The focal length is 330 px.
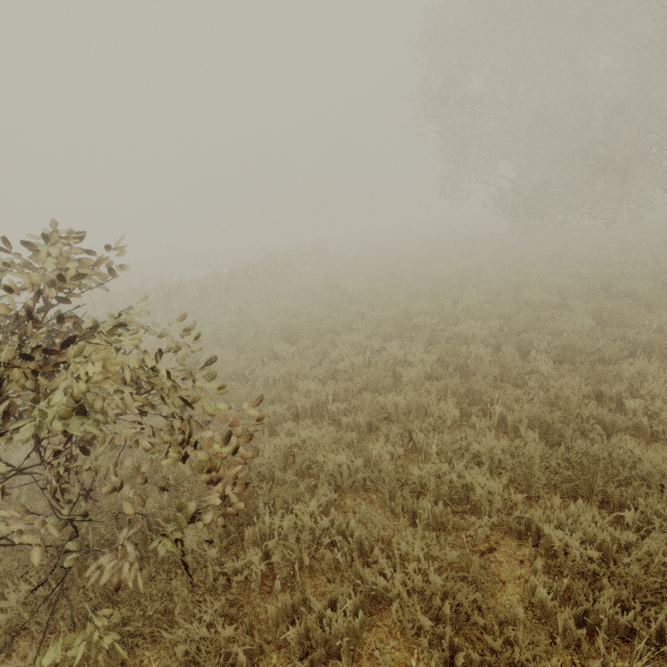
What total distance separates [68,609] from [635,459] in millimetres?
5966

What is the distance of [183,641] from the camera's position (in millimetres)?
2727

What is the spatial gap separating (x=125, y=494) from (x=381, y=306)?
9.08 m

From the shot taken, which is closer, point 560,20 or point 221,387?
point 221,387

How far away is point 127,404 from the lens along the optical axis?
8.53 feet

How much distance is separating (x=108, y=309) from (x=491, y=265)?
685 inches

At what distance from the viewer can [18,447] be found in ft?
20.3

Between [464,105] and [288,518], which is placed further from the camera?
[464,105]

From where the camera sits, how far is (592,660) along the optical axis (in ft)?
7.86

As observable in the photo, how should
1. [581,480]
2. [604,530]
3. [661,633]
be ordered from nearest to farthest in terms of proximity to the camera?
1. [661,633]
2. [604,530]
3. [581,480]

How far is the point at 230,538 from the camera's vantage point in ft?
12.0

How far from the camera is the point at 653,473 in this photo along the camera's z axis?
3.49 meters

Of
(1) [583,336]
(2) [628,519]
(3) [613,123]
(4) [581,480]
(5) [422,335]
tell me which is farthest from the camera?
(3) [613,123]

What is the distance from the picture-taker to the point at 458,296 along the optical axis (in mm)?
11750

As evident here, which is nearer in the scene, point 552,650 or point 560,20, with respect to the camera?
point 552,650

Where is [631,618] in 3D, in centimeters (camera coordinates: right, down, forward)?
(226, 217, 254)

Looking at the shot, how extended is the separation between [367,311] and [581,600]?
9.26 meters

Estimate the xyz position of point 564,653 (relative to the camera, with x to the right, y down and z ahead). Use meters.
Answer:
(1.80, 2.50, 2.60)

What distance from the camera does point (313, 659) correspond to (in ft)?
8.80

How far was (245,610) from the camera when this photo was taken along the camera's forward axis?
321 cm

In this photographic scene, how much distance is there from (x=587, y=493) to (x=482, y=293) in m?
9.14
